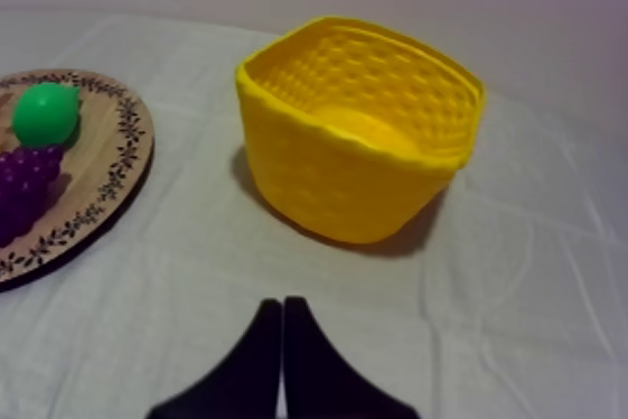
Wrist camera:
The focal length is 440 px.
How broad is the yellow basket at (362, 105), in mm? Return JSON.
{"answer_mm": 159}
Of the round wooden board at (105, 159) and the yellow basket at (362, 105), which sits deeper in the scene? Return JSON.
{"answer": "yellow basket"}
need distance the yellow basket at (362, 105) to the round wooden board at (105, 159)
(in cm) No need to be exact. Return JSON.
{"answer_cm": 28}
